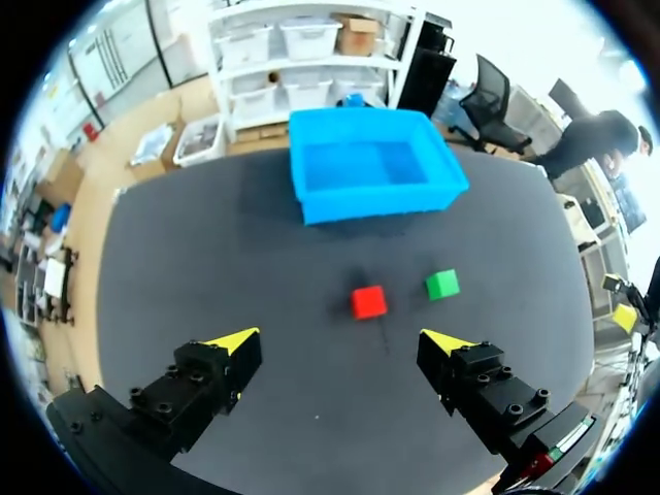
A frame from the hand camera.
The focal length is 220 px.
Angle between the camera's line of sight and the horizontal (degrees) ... 68 deg
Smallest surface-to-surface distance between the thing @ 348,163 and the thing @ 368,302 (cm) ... 9.3 cm
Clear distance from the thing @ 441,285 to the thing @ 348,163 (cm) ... 9.1 cm
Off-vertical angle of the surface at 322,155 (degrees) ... 87 deg
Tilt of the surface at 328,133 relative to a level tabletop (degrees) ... 85 deg
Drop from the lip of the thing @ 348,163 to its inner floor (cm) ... 6.8 cm
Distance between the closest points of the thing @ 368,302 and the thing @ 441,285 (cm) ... 6.8 cm
